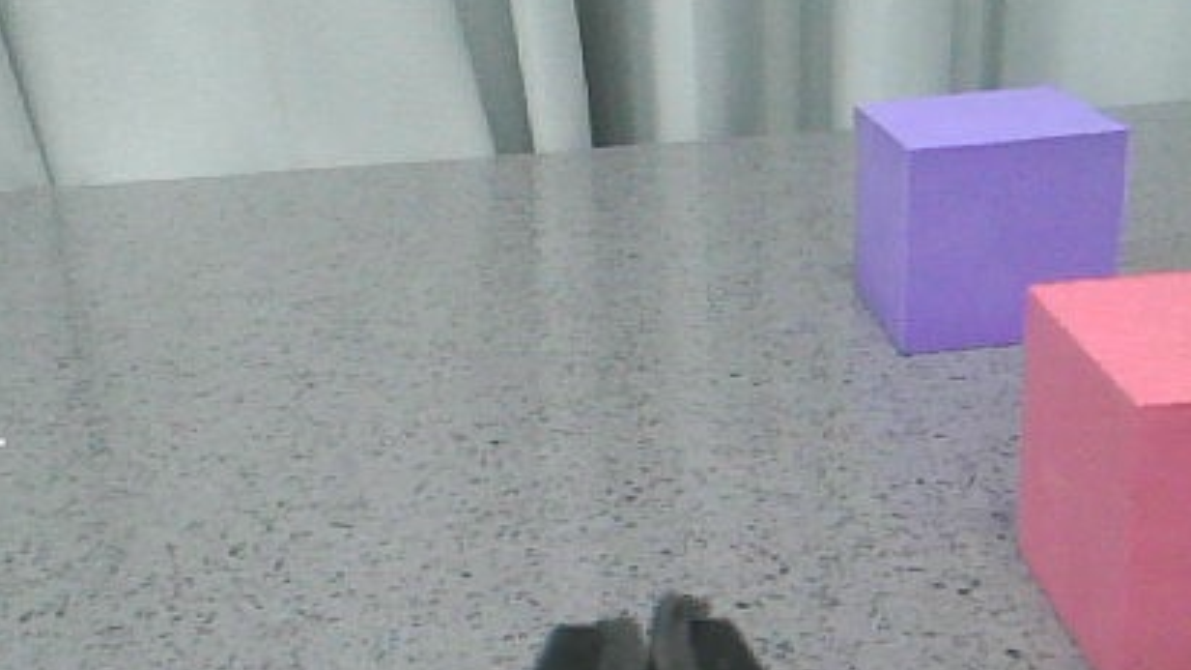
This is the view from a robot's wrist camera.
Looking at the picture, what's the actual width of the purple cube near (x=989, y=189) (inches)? 3.0in wide.
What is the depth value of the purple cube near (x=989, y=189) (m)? Roughly 0.385m.
